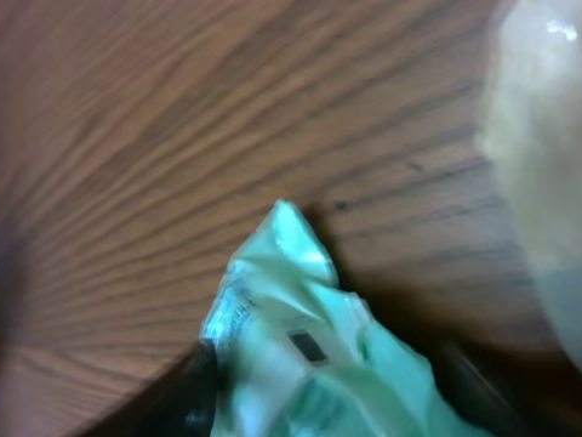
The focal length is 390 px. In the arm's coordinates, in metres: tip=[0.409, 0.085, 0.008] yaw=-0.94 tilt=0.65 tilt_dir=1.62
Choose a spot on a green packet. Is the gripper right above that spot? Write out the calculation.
Green packet: pixel (321, 376)
Going straight down, the gripper lands at: (329, 361)
Error right in the picture: about 0.007 m, after correcting for the viewing angle (in raw pixels, the point is left of the landing spot)
Error up in the picture: about 0.005 m, after correcting for the viewing angle (in raw pixels, the point is below the landing spot)
Picture right, in the arm's axes = (cos(yaw), sin(yaw)) = (cos(-0.94), sin(-0.94)) = (0.590, -0.808)
Picture up, in the arm's axes = (-sin(yaw), cos(yaw)) = (0.808, 0.590)
Move = error right * picture right + error up * picture up = 0.007 * (0.590, -0.808) + 0.005 * (0.808, 0.590) = (0.008, -0.003) m
New position = tip + move = (0.409, 0.085) + (0.008, -0.003) = (0.417, 0.082) m
Distance to move = sqrt(0.008^2 + (-0.003)^2) = 0.009 m
Lined up (within 0.02 m)? 0.009 < 0.02, so yes
